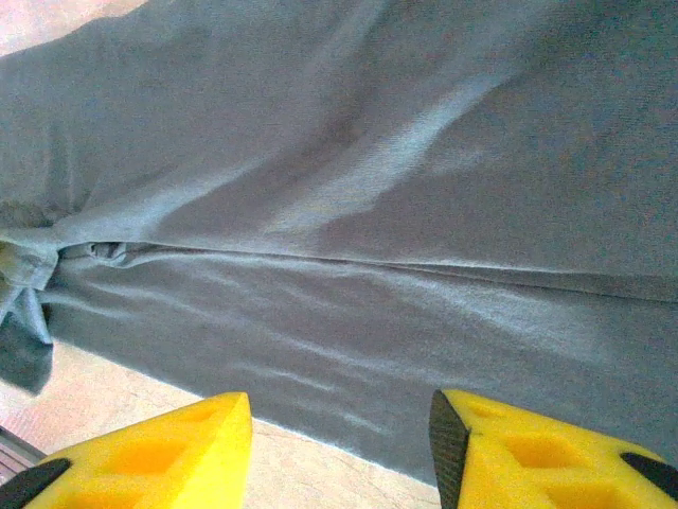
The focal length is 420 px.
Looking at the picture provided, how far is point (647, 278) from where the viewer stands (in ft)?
0.442

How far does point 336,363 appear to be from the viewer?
21.6 cm

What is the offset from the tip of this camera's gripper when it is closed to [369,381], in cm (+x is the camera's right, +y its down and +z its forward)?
(1.6, 2.8, 11.5)

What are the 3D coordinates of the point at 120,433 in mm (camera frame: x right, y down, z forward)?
(-37, 31, 71)

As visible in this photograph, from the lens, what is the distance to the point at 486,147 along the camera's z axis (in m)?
0.149

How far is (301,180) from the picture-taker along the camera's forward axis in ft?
0.639

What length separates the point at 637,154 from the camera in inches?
5.00

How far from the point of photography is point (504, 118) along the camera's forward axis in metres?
0.143

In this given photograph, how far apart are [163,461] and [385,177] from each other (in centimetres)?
13.2

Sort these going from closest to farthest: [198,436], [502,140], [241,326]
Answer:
1. [198,436]
2. [502,140]
3. [241,326]

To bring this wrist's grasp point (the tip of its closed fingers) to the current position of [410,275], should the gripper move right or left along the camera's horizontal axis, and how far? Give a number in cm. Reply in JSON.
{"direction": "right", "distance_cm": 3.1}

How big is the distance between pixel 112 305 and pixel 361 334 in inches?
8.60

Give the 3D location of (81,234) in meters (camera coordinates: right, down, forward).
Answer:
(-0.168, -0.014, 0.274)

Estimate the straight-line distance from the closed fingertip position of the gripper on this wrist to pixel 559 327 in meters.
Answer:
0.103

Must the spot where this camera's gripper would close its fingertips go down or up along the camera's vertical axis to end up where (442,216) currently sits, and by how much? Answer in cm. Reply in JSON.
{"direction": "up", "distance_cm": 5.1}

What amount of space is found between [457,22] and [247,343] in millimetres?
194

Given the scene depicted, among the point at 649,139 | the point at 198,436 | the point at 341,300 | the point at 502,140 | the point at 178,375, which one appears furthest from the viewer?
the point at 178,375

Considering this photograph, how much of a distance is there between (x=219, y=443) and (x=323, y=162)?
13.7 centimetres

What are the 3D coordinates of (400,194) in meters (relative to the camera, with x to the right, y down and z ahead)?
(0.027, -0.025, 0.171)

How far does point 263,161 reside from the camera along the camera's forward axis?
0.667ft

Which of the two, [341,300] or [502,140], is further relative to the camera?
[341,300]

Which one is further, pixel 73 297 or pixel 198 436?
pixel 73 297

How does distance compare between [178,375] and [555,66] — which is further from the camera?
[178,375]

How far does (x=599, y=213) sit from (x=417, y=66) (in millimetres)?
82

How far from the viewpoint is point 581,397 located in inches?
6.16

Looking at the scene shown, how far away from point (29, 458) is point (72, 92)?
524mm

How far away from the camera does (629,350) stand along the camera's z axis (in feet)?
0.470
